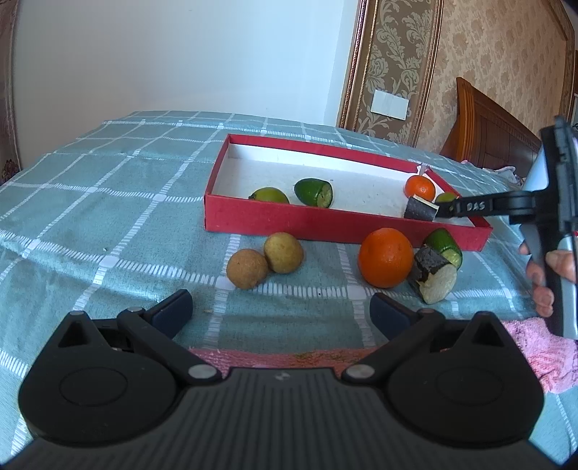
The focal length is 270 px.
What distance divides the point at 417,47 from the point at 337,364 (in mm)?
1113

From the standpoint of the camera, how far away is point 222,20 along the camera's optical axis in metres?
0.646

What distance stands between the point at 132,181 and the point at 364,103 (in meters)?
0.836

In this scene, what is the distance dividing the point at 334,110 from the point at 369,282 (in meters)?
0.825

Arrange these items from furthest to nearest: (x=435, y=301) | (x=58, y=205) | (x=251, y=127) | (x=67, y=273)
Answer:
(x=251, y=127), (x=58, y=205), (x=435, y=301), (x=67, y=273)

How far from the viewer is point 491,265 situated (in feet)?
0.774

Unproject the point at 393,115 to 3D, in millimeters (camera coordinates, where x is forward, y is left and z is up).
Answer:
(903, -430, 432)

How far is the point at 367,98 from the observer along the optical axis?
2.764 ft

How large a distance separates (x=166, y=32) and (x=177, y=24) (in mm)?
43

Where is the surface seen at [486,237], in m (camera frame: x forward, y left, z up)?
(0.242, -0.234, -0.011)

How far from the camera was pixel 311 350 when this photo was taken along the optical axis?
0.135 m

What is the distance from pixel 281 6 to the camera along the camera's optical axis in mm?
659

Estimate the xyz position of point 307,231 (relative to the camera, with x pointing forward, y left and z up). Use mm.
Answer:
(217, -21, -3)

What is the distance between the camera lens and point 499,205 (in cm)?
17.8

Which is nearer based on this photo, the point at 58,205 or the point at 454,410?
the point at 454,410

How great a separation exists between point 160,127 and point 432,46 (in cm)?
104.5

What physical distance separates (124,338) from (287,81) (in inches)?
36.14

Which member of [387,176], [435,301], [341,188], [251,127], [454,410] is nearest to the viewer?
[454,410]

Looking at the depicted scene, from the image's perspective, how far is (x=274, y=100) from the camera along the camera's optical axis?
33.33 inches

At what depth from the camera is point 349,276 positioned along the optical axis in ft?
0.635

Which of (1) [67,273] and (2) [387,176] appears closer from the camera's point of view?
(1) [67,273]

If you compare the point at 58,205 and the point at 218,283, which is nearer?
the point at 218,283

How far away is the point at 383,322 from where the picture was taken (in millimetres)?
119
